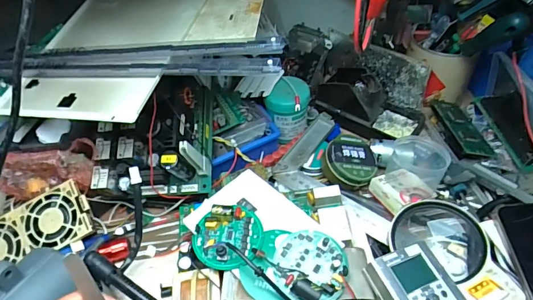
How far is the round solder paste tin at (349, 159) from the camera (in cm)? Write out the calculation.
Endpoints: (321, 163), (376, 163)
Physical size ≈ 7.0 cm
Size in the image = 376 − 321 = 55 px
Focal length ≈ 400 px
Depth = focal length × physical size ÷ size in the image = 400 × 7.0 ÷ 55 = 50.9 cm
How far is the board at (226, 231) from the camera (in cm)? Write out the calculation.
Endpoints: (191, 237), (263, 237)
Physical size ≈ 7.3 cm
Size in the image = 263 − 191 = 72 px
Depth = focal length × physical size ÷ size in the image = 400 × 7.3 ÷ 72 = 40.6 cm
